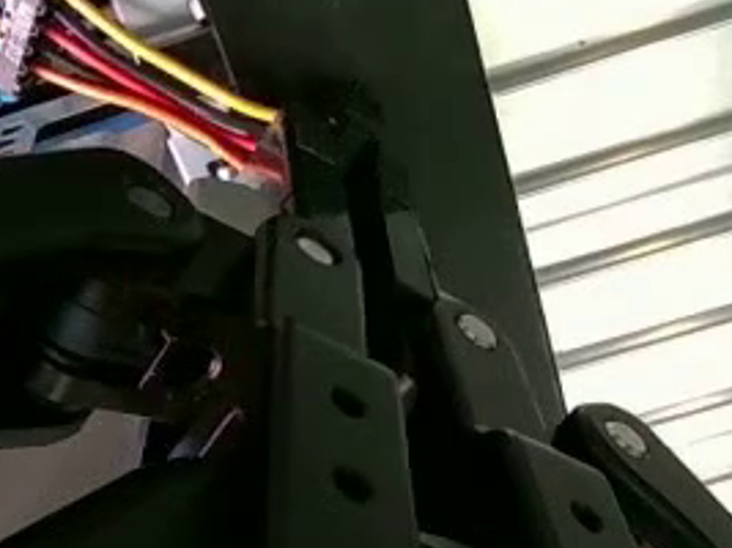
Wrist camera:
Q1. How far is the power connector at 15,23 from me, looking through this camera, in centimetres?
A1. 15.0 centimetres

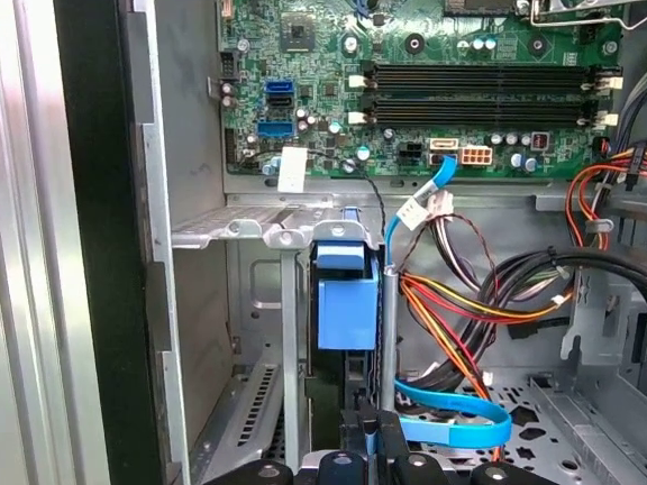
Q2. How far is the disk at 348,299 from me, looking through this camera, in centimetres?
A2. 15.9 centimetres

